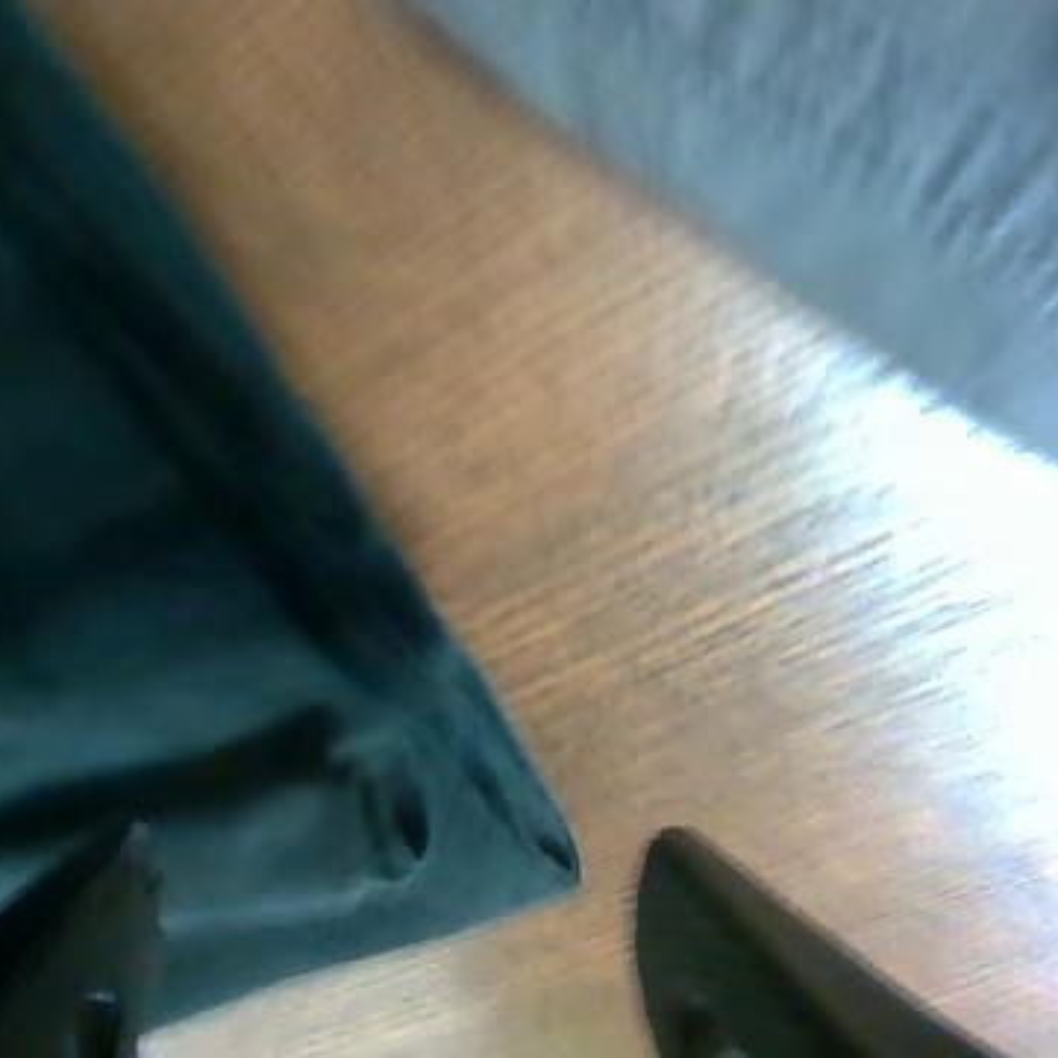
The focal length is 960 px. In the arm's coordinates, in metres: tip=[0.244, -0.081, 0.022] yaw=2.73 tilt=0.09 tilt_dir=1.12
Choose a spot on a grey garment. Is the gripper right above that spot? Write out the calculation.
Grey garment: pixel (1027, 177)
Where the gripper would land: (395, 671)
Offset right in the image: about 0.052 m
Offset up in the image: about 0.063 m
Image right, in the arm's axes = (cos(yaw), sin(yaw)) = (cos(2.73), sin(2.73)) = (-0.916, 0.400)
Image up, in the arm's axes = (-sin(yaw), cos(yaw)) = (-0.400, -0.916)
Move = offset right * image right + offset up * image up = 0.052 * (-0.916, 0.400) + 0.063 * (-0.400, -0.916) = (-0.073, -0.037) m
New position = tip + move = (0.244, -0.081) + (-0.073, -0.037) = (0.171, -0.118) m
Length of the move = sqrt((-0.073)^2 + (-0.037)^2) = 0.082 m
Lined up (within 0.02 m)? 0.082 >= 0.02, so no
